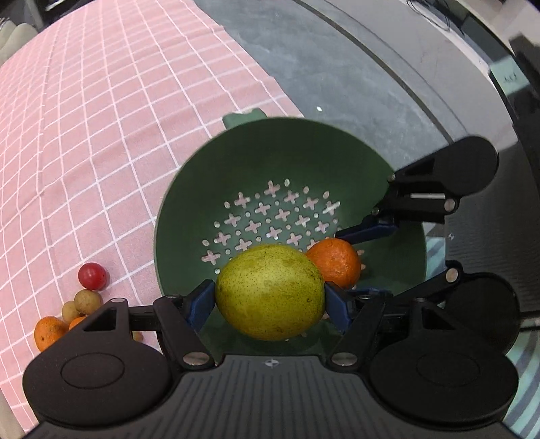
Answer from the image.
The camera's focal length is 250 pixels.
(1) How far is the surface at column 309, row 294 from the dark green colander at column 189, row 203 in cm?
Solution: about 10.8 centimetres
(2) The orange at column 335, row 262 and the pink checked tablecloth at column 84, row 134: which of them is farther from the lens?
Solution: the pink checked tablecloth
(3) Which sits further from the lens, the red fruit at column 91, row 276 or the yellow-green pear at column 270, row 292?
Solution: the red fruit
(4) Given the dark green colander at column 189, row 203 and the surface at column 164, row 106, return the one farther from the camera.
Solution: the surface at column 164, row 106
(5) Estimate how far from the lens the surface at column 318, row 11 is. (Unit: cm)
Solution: about 105.8 centimetres
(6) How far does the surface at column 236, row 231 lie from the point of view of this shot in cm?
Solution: about 21.4 centimetres
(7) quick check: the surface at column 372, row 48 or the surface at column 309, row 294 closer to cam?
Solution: the surface at column 309, row 294
